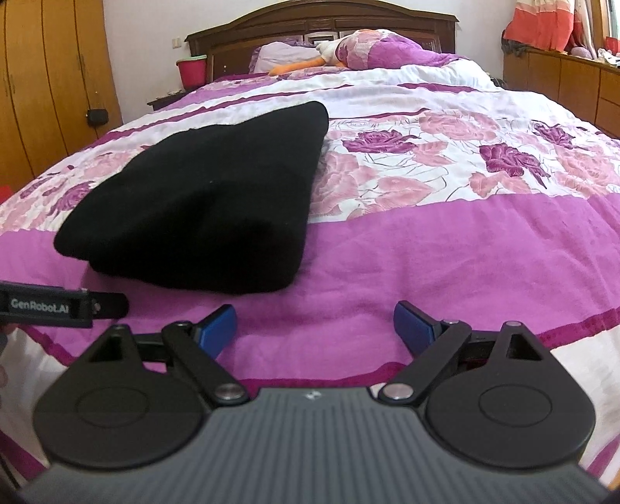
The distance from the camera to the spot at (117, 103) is 81 inches.
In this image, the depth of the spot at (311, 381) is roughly 5 inches.
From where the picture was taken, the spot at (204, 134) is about 10 inches away.
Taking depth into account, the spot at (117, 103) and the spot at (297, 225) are 117 inches apart.
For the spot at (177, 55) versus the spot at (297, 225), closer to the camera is the spot at (297, 225).
